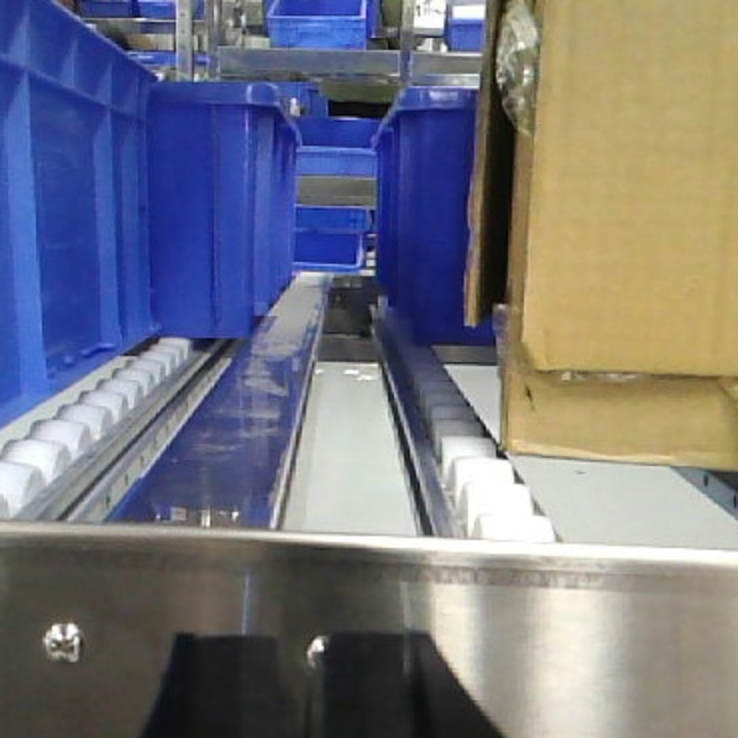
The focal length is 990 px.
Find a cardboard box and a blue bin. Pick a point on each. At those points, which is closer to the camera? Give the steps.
Cardboard box: at (713, 205), depth: about 32.8 cm
Blue bin: at (225, 139), depth: about 66.7 cm
Depths: 32.8 < 66.7
Closer to the camera: cardboard box
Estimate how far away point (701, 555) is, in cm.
21.9
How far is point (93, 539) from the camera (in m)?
0.218
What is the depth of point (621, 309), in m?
0.339
